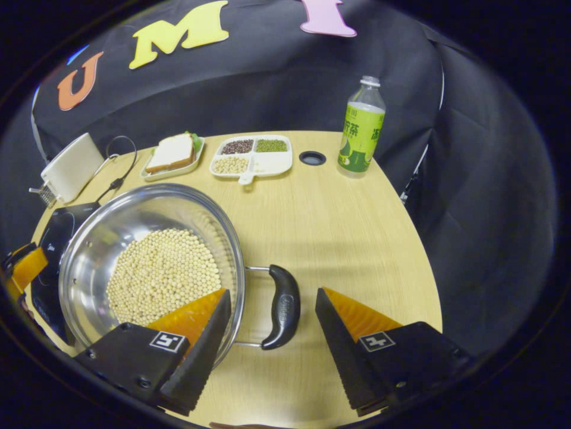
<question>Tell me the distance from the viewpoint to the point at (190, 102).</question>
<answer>approximately 47.0 centimeters</answer>
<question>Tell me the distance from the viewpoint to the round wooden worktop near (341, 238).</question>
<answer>approximately 25.5 centimeters</answer>
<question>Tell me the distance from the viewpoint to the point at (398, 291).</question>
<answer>approximately 19.9 centimeters</answer>
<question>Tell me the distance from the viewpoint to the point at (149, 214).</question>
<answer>approximately 23.0 centimeters</answer>
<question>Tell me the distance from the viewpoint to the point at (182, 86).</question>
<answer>approximately 41.4 centimeters</answer>
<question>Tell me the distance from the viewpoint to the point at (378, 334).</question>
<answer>approximately 6.8 centimeters</answer>
